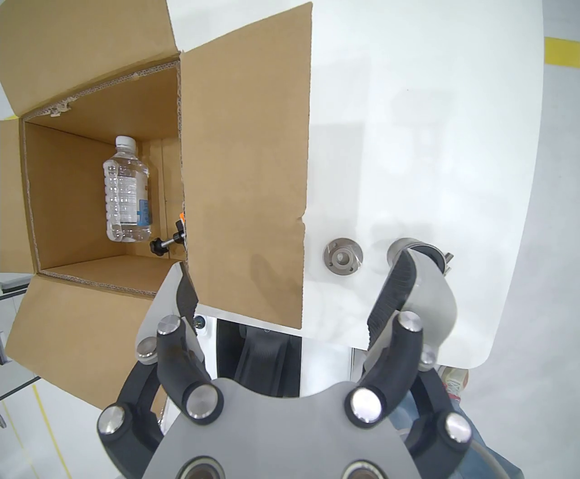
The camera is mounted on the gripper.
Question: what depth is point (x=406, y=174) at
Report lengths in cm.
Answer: 29.4 centimetres.

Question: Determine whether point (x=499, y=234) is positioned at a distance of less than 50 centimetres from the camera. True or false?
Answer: True.

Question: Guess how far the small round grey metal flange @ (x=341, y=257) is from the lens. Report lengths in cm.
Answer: 32.1 centimetres.

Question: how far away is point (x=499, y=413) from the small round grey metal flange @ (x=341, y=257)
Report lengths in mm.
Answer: 1230 millimetres.

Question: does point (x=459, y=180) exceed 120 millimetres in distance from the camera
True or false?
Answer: True.

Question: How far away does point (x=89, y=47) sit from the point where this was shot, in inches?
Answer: 7.9 inches.

